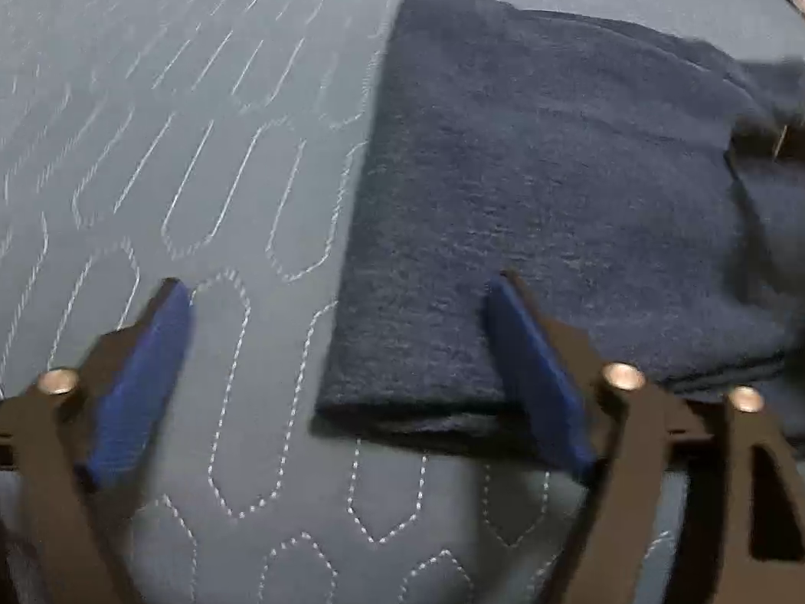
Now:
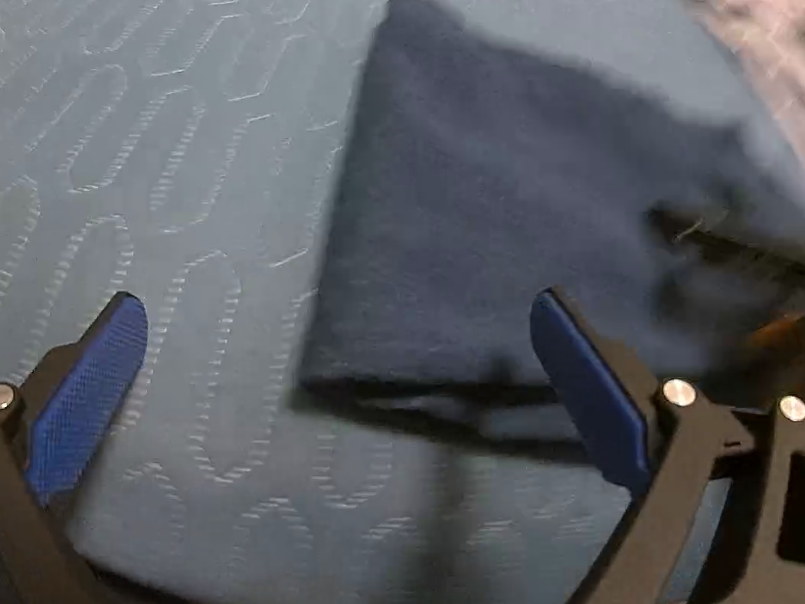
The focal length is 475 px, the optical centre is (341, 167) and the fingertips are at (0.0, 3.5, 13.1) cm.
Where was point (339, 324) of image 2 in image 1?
[354, 341]
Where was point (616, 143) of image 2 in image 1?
[671, 91]
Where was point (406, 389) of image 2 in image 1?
[435, 405]
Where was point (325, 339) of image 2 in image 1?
[340, 361]
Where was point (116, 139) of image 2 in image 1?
[122, 168]
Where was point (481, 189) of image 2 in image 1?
[516, 166]
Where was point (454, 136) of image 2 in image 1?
[484, 112]
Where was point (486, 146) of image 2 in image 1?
[520, 118]
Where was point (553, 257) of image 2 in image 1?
[608, 230]
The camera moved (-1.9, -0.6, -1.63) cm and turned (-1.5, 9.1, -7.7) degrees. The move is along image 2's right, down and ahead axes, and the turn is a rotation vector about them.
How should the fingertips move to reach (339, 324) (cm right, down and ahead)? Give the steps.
Match in image 1: (354, 341)
Lens distortion: small
With the camera's turn undone = (354, 341) rotated by (1.5, -9.1, 7.7) degrees = (256, 324)
Disparity in x = 256 - 339 = -83 px
Pixels from centre = 256 - 341 = -85 px
Depth = (focal length * move right - pixels from centre * move ahead) / disparity = (475 * (-1.9) - (-85) * (-1.63)) / (-83) = (-902.5 - 138.55) / (-83) = -1041.05 / (-83) = 12.5 cm
Right of the camera ~ -0.1 cm
Down from the camera ~ 4.3 cm
From the fingertips = (right, down, depth) - fingertips = (-0.1, 4.3, 12.5) - (0.0, 3.5, 13.1) = (-0.1, 0.8, -0.6) cm
Is that point where the fingertips would close? yes
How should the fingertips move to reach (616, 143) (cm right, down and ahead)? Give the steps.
Match in image 1: (671, 91)
Lens distortion: too large to triangulate
Depth by eye ~ 23.3 cm
Right of the camera ~ 15.4 cm
Down from the camera ~ -1.4 cm
From the fingertips = (right, down, depth) - fingertips = (15.4, -1.4, 23.3) - (0.0, 3.5, 13.1) = (15.4, -4.9, 10.2) cm
Is that point where the fingertips would close? no
